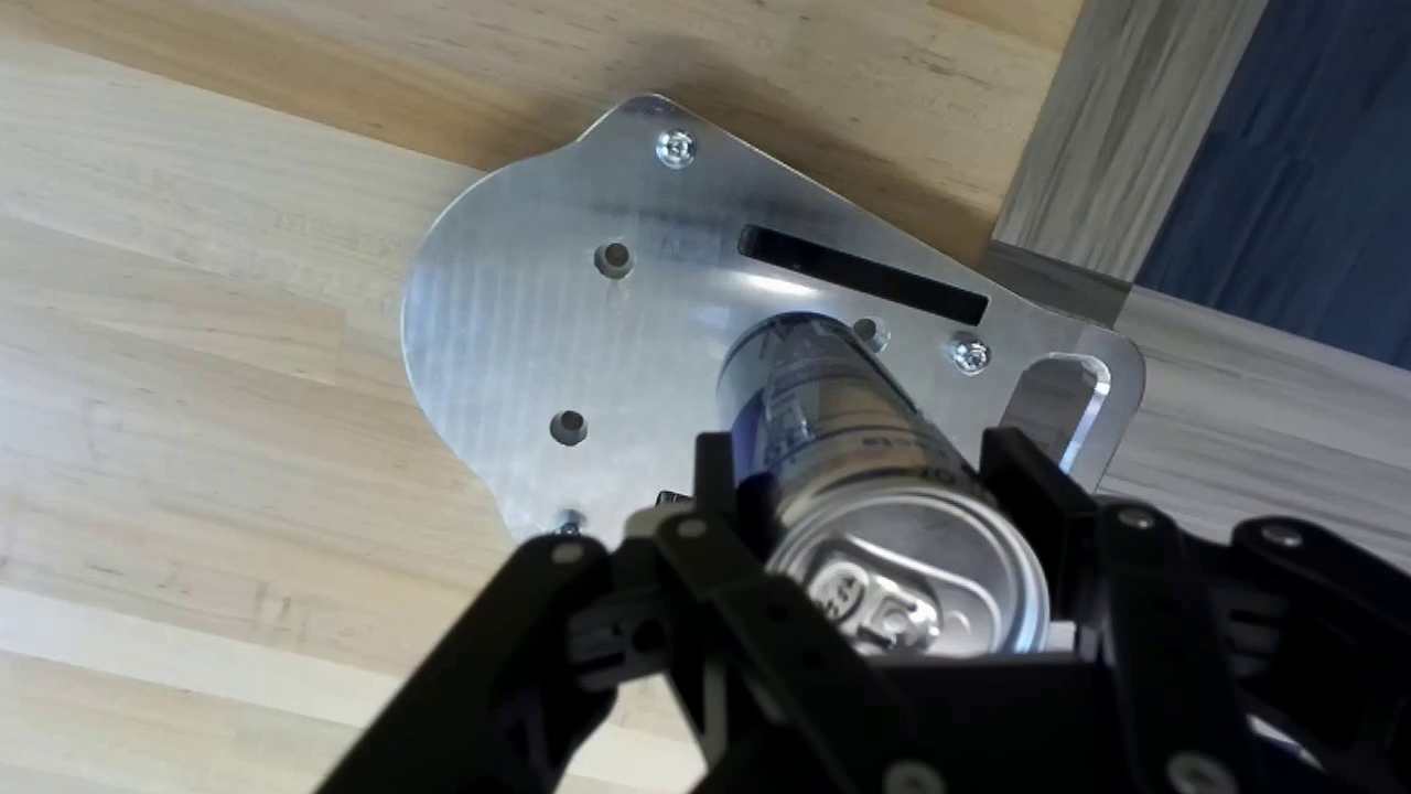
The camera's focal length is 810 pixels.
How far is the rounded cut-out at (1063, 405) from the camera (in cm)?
33.5
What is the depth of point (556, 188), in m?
0.287
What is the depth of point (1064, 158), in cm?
101.2
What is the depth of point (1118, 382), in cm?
32.1
